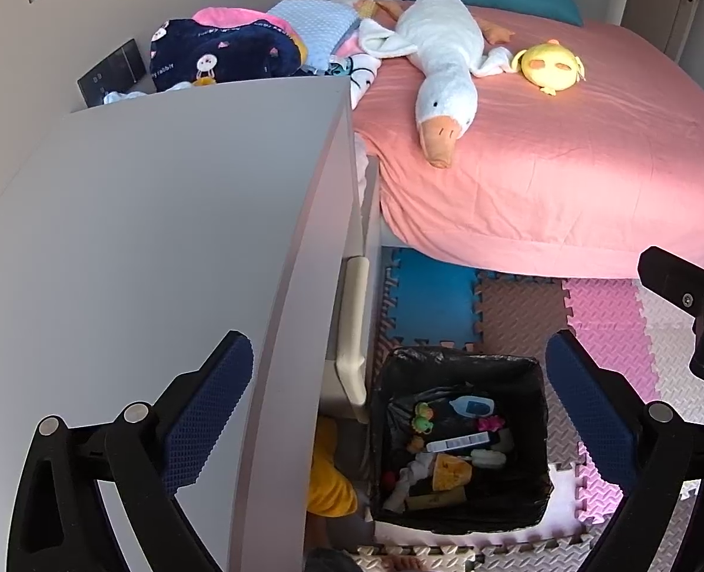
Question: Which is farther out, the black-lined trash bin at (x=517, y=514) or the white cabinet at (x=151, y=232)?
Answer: The black-lined trash bin

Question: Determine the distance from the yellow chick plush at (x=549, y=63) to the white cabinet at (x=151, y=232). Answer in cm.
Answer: 103.8 centimetres

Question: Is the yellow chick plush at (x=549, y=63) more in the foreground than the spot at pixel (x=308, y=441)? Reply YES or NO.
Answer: NO

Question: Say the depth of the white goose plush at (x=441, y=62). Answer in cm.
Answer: 73.9 centimetres

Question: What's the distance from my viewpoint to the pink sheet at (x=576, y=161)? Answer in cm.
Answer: 67.6 centimetres

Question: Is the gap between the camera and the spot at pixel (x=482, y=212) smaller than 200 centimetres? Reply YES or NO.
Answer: YES

